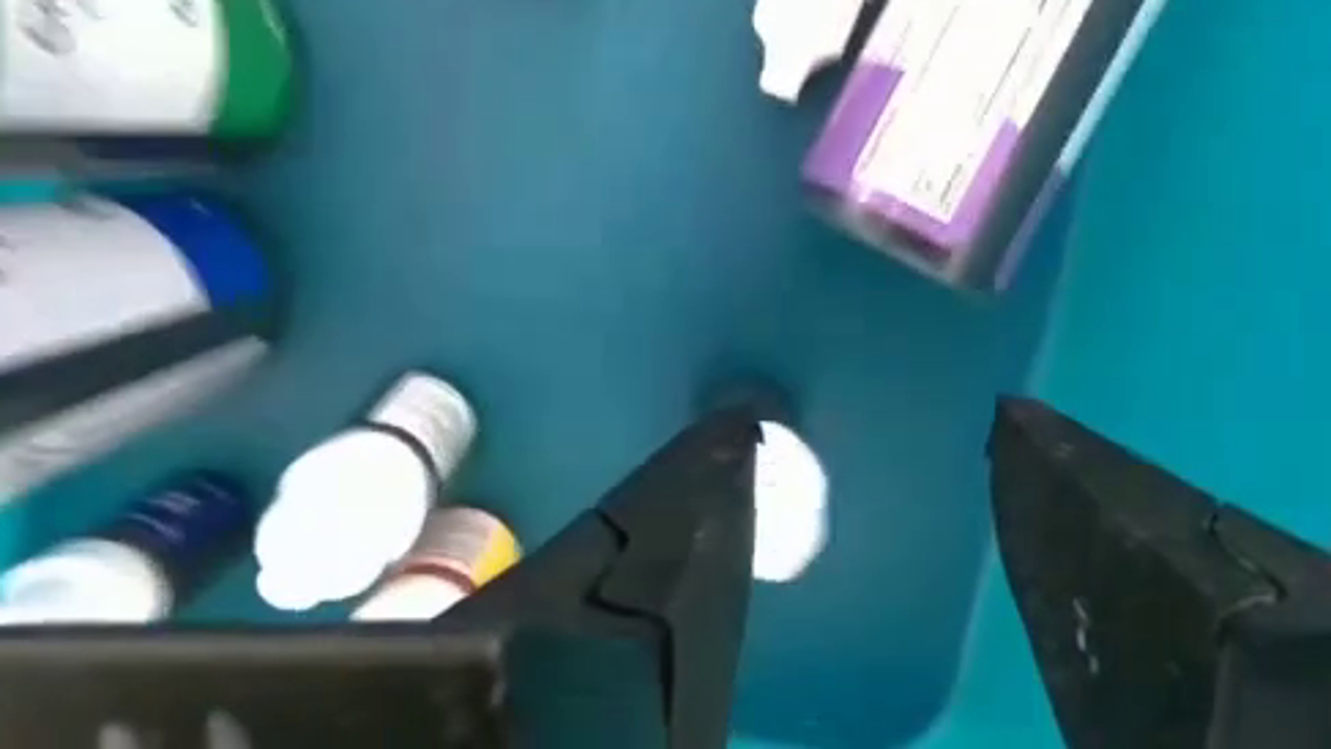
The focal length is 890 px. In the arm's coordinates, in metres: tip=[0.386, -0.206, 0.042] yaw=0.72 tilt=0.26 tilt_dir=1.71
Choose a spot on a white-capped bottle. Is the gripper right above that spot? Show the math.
White-capped bottle: at (783, 504)
Where the gripper would land: (800, 335)
Gap right in the image ≈ -0.008 m
Gap up in the image ≈ -0.017 m
Image right, in the arm's axes = (cos(yaw), sin(yaw)) = (cos(0.72), sin(0.72)) = (0.752, 0.659)
Image up, in the arm's axes = (-sin(yaw), cos(yaw)) = (-0.659, 0.752)
Move = gap right * image right + gap up * image up = -0.008 * (0.752, 0.659) + (-0.017) * (-0.659, 0.752) = (0.005, -0.018) m
New position = tip + move = (0.386, -0.206) + (0.005, -0.018) = (0.391, -0.224) m
Distance to move = sqrt(0.005^2 + (-0.018)^2) = 0.019 m
Lined up (within 0.02 m)? 0.019 < 0.02, so yes
